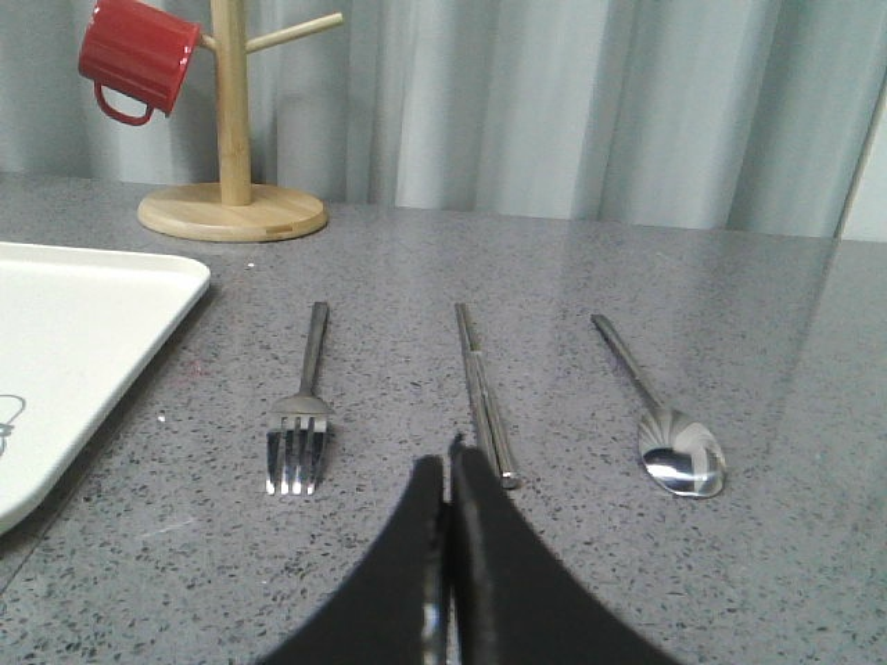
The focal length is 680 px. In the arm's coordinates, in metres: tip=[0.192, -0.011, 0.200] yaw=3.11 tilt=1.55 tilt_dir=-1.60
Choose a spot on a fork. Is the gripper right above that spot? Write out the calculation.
Fork: at (302, 412)
Where the gripper would land: below the image
Error right in the image ≈ -0.059 m
Error up in the image ≈ 0.159 m
Image right, in the arm's axes = (cos(yaw), sin(yaw)) = (cos(3.11), sin(3.11)) = (-1.000, 0.032)
Image up, in the arm's axes = (-sin(yaw), cos(yaw)) = (-0.032, -1.000)
Move = error right × image right + error up × image up = -0.059 × (-1.000, 0.032) + 0.159 × (-0.032, -1.000) = (0.054, -0.161) m
New position = tip + move = (0.192, -0.011) + (0.054, -0.161) = (0.246, -0.172) m
Distance to move = √(0.054² + (-0.161)²) = 0.170 m
Lined up (within 0.02 m)? 0.170 ≥ 0.02, so no
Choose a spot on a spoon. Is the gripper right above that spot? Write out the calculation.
Spoon: at (682, 456)
Where the gripper would land: below the image
Error right in the image ≈ 0.105 m
Error up in the image ≈ 0.156 m
Image right, in the arm's axes = (cos(yaw), sin(yaw)) = (cos(3.11), sin(3.11)) = (-1.000, 0.032)
Image up, in the arm's axes = (-sin(yaw), cos(yaw)) = (-0.032, -1.000)
Move = error right × image right + error up × image up = 0.105 × (-1.000, 0.032) + 0.156 × (-0.032, -1.000) = (-0.110, -0.153) m
New position = tip + move = (0.192, -0.011) + (-0.110, -0.153) = (0.082, -0.164) m
Distance to move = √((-0.110)² + (-0.153)²) = 0.188 m
Lined up (within 0.02 m)? 0.188 ≥ 0.02, so no
